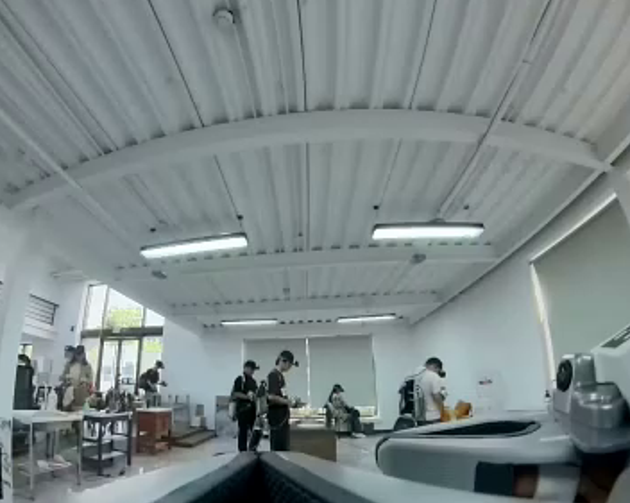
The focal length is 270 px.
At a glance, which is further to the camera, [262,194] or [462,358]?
[462,358]

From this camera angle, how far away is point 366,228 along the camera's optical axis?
3250 millimetres

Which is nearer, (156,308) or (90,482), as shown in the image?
(90,482)

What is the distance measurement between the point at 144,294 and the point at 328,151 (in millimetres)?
3660

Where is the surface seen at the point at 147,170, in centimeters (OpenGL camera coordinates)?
(-136.2, 75.3, -204.9)

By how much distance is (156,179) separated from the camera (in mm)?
2157

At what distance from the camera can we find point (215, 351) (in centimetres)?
455.9

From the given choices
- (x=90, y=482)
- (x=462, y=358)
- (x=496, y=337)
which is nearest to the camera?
(x=90, y=482)

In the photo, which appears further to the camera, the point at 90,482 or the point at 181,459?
the point at 181,459

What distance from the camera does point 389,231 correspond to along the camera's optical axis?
268.3 centimetres

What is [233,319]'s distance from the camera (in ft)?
15.026

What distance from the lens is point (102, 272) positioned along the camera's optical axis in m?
3.054

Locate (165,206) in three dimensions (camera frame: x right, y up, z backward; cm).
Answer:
(-145.2, 50.8, -248.2)

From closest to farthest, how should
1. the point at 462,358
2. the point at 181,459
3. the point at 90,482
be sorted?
1. the point at 90,482
2. the point at 181,459
3. the point at 462,358

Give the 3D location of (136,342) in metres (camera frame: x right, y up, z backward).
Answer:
(-3.312, -1.598, -4.129)

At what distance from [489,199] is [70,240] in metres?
4.744

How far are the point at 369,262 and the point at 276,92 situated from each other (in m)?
2.322

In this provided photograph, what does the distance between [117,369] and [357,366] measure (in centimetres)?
459.3

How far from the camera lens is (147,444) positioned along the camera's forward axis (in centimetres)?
308.1

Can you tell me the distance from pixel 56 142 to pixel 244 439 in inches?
146.61

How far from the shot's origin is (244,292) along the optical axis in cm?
461.3

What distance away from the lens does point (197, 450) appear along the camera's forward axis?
3626mm

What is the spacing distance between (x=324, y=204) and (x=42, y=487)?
4.083m
